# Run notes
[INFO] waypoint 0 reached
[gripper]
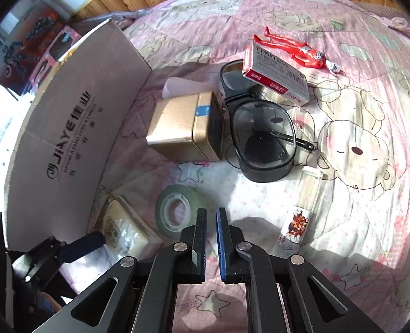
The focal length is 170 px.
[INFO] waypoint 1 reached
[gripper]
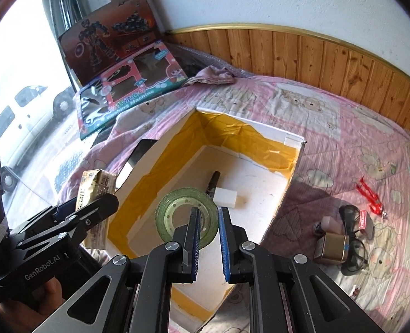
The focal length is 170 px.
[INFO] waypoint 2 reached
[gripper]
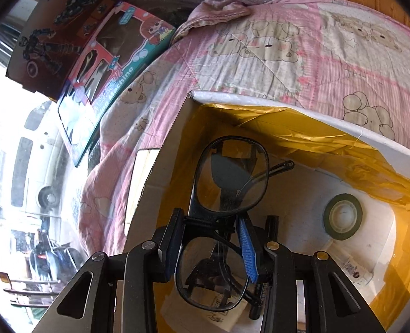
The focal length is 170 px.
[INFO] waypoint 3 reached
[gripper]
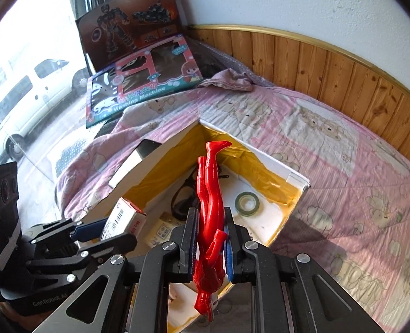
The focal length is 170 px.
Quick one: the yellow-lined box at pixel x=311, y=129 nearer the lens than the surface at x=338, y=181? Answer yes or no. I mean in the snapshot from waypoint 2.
Yes
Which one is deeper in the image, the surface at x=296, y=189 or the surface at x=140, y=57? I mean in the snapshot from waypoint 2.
The surface at x=140, y=57
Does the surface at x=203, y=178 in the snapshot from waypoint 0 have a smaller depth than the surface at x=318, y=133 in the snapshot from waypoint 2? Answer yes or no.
No
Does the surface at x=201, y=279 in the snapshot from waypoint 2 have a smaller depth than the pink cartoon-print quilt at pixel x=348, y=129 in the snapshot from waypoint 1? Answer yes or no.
Yes
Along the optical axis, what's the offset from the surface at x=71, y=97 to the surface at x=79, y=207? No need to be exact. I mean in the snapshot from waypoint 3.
-2828 mm
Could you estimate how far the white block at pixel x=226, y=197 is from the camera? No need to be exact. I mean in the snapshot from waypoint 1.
314 mm
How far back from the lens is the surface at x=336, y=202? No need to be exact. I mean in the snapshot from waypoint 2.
135 mm
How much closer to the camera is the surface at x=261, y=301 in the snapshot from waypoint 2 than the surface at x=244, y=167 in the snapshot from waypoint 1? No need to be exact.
230 mm
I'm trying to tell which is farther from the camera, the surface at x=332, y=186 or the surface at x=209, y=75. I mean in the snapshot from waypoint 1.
The surface at x=209, y=75
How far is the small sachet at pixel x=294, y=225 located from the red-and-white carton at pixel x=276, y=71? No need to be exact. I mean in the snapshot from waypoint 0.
129 mm
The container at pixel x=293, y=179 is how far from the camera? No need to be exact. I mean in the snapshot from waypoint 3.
224 mm
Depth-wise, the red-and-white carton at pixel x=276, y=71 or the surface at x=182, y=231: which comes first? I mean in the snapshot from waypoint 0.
The surface at x=182, y=231
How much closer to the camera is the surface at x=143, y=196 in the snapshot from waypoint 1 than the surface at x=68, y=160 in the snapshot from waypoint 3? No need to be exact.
168 mm
